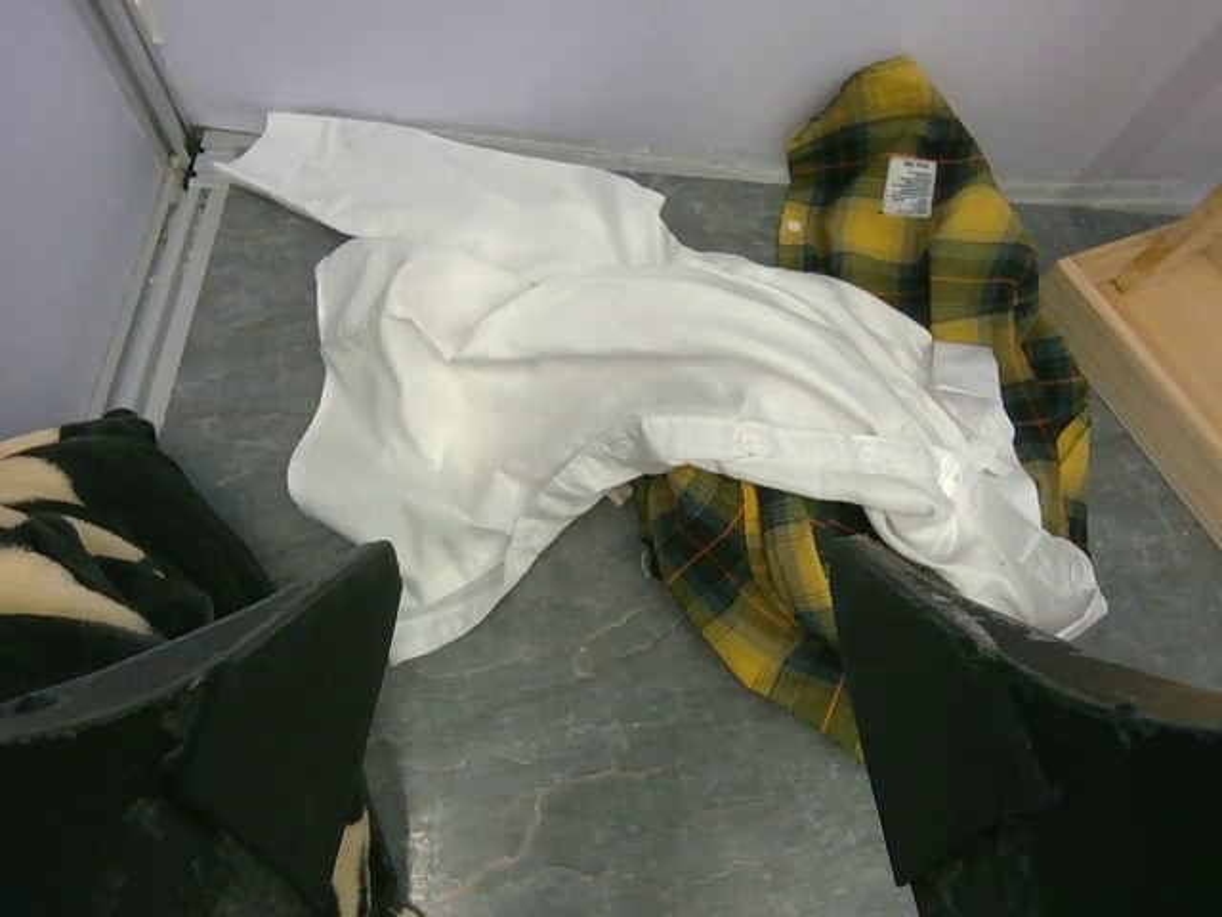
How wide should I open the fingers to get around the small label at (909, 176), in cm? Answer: about 4.2 centimeters
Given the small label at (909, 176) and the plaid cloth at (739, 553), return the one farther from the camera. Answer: the small label
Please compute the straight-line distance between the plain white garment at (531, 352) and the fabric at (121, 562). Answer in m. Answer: about 0.263 meters
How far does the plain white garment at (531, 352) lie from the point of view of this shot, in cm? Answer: about 49.4 centimeters
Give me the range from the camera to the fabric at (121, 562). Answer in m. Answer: about 0.314 meters
